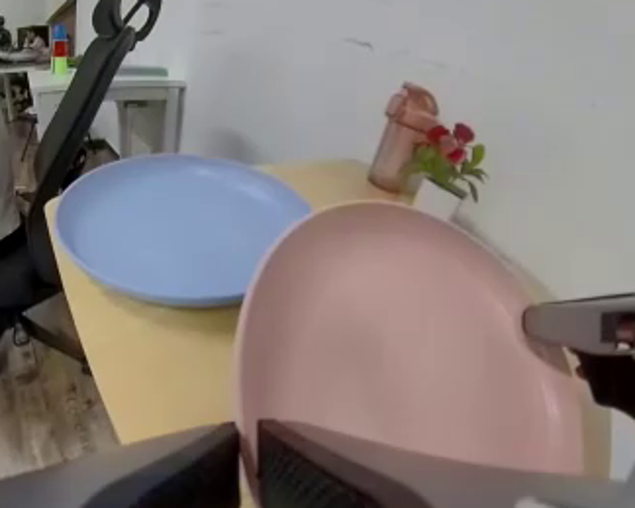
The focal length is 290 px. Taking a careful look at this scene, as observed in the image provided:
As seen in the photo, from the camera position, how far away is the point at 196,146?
110.6 cm

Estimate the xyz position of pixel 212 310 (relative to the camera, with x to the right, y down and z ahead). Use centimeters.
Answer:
(-7.6, 4.2, 20.3)

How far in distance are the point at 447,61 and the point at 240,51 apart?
637mm

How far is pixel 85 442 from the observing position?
54.9 cm

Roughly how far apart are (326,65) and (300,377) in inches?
28.67

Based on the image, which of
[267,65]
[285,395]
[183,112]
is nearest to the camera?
[285,395]

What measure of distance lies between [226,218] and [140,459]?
26.1 cm

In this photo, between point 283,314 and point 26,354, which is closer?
point 283,314

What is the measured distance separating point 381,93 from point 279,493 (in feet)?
2.23

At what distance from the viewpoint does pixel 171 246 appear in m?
0.24

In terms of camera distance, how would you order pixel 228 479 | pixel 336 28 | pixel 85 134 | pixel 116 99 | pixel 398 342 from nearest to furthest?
pixel 228 479
pixel 398 342
pixel 85 134
pixel 336 28
pixel 116 99

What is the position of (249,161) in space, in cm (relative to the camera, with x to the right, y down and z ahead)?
(-20.7, -30.0, 91.4)

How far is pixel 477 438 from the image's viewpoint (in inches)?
6.84

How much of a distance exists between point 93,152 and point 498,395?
9.187ft

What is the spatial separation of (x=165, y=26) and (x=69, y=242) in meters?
1.44

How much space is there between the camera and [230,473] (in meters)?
0.09

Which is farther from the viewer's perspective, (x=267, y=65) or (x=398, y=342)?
(x=267, y=65)

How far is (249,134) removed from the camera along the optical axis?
885 millimetres

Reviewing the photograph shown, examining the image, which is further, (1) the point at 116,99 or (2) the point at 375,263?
(1) the point at 116,99

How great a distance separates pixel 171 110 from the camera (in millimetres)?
1078

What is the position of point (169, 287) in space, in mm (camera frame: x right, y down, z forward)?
(-110, 24, 200)

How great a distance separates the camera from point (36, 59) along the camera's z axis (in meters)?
1.58

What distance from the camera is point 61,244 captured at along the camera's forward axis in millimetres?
161
